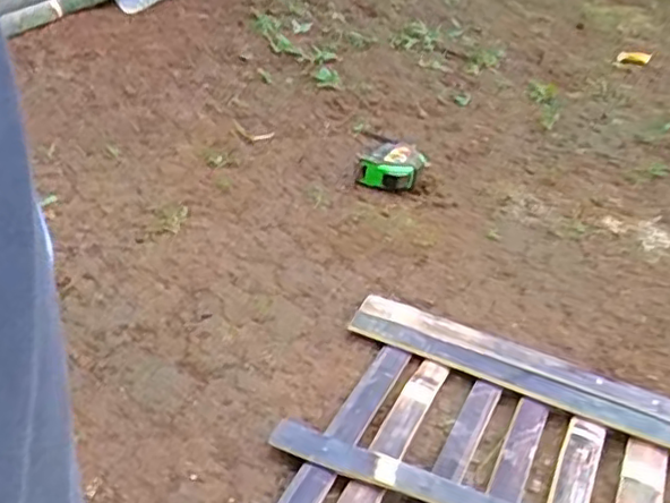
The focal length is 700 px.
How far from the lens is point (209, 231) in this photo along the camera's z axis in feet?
2.51

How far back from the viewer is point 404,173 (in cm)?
85.7

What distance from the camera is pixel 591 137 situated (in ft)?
3.41

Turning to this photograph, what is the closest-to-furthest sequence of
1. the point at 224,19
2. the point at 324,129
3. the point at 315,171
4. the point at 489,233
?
the point at 489,233 → the point at 315,171 → the point at 324,129 → the point at 224,19

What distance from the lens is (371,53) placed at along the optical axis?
53.46 inches

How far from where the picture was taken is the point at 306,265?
0.72m

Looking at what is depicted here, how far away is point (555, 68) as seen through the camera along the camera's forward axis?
1.26 m

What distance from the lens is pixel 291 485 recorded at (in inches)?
19.65

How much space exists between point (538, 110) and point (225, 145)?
493 millimetres

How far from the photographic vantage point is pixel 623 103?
1110 millimetres

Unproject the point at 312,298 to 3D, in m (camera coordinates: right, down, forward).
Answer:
(-0.022, 0.046, 0.683)

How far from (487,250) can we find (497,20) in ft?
3.85

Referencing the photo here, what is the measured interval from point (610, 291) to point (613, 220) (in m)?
0.15

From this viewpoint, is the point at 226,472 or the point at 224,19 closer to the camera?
the point at 226,472

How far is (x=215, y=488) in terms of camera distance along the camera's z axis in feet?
1.65

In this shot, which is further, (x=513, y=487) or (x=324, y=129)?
(x=324, y=129)

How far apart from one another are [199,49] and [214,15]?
29.5cm

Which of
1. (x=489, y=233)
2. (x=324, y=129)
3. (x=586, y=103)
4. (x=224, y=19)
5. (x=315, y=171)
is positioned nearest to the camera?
(x=489, y=233)

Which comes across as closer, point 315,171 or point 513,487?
point 513,487

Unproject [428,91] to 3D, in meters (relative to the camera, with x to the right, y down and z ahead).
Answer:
(0.162, -0.278, 1.212)

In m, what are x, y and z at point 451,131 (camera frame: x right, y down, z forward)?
(0.176, -0.181, 1.062)

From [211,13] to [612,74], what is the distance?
82.1cm

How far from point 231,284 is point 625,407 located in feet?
1.23
